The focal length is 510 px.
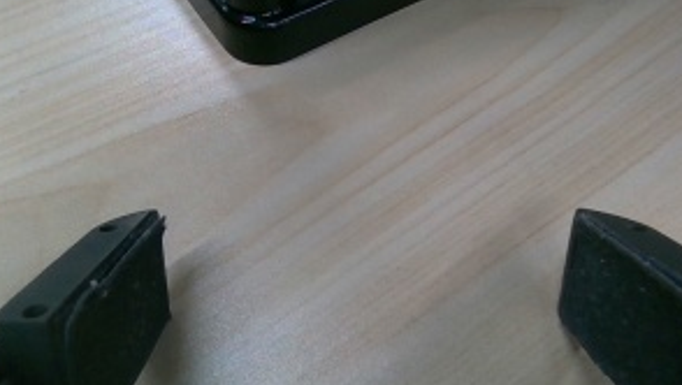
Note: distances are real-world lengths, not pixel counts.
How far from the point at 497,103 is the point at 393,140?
0.030m

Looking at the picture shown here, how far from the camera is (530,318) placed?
0.340ft

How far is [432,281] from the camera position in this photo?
107mm

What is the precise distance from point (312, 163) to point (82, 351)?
0.228 feet

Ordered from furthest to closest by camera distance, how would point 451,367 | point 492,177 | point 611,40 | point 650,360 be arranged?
point 611,40
point 492,177
point 451,367
point 650,360

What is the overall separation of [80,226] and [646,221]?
12.8 cm

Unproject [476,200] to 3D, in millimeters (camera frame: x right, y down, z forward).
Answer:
(31, 2, 117)

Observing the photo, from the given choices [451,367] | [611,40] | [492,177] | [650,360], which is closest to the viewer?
[650,360]

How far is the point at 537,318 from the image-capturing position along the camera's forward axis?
0.340 feet

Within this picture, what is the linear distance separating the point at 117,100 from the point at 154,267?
0.063m

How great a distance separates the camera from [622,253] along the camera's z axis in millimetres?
76

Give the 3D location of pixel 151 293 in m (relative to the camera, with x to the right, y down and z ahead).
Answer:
(-0.031, 0.017, 0.082)

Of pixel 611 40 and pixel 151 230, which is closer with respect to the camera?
pixel 151 230

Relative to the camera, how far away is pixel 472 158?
0.123 metres

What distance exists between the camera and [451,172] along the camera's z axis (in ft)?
0.396

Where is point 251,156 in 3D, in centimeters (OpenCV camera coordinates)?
(-2.2, -0.9, 12.1)

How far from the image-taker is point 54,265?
0.227ft

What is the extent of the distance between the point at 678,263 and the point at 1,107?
0.148 metres

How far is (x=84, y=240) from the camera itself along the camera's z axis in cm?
7.7

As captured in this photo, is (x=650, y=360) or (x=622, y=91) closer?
(x=650, y=360)

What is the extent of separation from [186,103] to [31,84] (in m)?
0.043

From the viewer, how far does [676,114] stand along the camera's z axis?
13.2cm

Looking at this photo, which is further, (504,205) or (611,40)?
(611,40)
